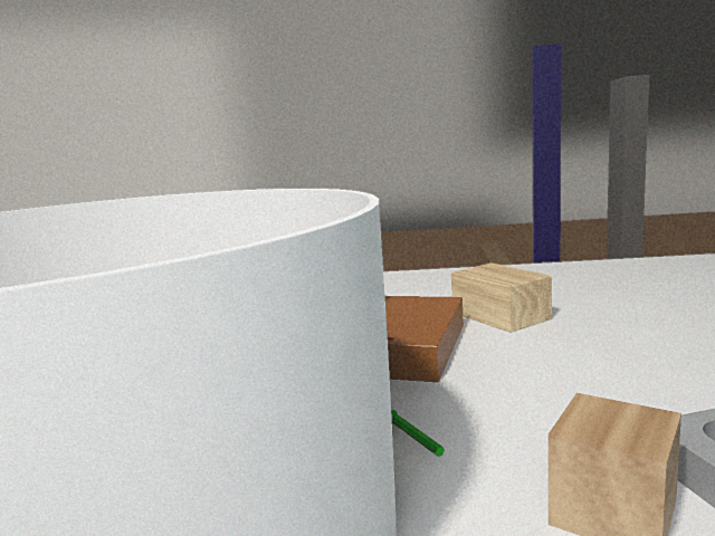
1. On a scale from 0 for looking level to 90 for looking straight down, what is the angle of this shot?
Roughly 13 degrees.
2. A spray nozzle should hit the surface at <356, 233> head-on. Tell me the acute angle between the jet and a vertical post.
Roughly 90 degrees.
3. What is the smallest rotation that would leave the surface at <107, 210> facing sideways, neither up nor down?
Roughly 0 degrees.
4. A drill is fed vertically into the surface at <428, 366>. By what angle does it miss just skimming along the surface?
Roughly 0 degrees.
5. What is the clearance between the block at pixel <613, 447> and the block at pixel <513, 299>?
Roughly 7 inches.
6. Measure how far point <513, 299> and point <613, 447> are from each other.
Roughly 8 inches.
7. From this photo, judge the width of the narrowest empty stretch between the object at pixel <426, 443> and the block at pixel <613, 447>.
Roughly 2 inches.
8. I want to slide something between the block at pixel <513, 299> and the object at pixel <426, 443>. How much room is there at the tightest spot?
Roughly 6 inches.
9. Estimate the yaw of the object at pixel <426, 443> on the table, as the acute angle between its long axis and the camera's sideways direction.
Roughly 61 degrees.
